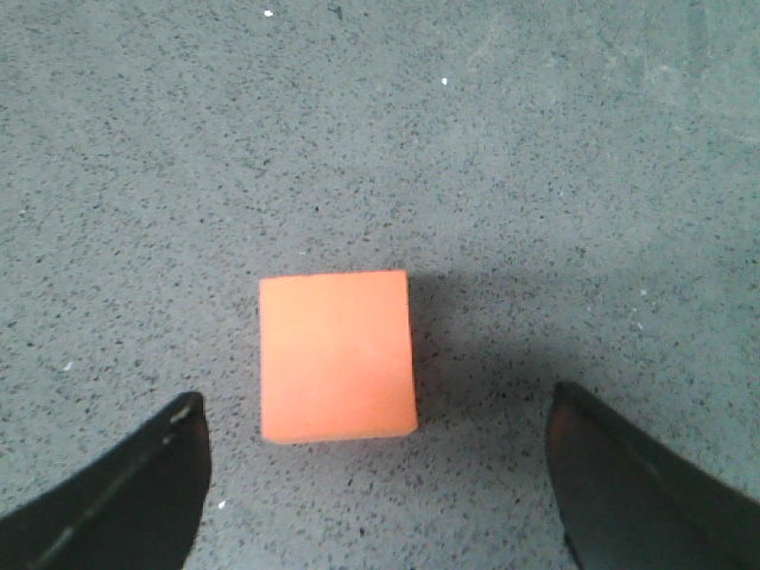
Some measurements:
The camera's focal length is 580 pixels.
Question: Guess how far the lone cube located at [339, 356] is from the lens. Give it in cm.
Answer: 22.5

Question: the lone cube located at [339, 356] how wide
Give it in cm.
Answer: 5.8

